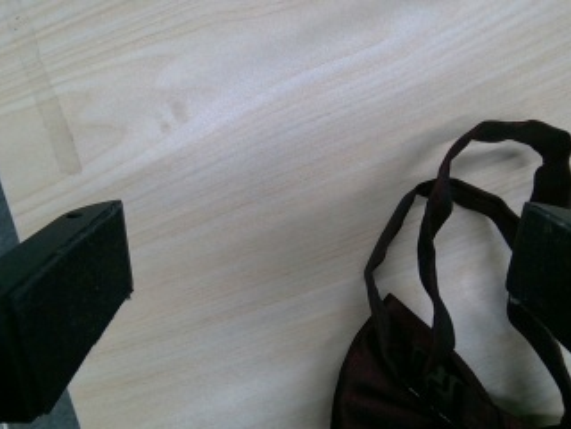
At what distance from the camera does the point at x=81, y=104 appear?
16.6 cm
Depth estimate for the point at x=163, y=408, please.
15.6 cm
Please report the distance between the lens and the point at x=370, y=210.
15.2 cm
what is distance between the point at x=156, y=267 and the point at x=81, y=104
7.7 cm
please estimate depth for the point at x=15, y=163
16.7 cm
